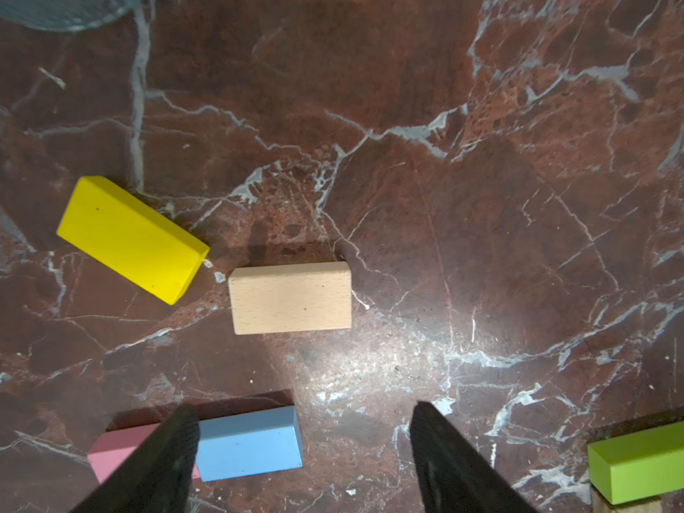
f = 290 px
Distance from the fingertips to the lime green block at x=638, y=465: 0.21 m.
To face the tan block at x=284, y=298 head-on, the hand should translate 0.01 m to the left and 0.01 m up.
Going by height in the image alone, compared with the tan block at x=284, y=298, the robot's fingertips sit lower.
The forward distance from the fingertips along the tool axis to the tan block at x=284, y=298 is 0.05 m.
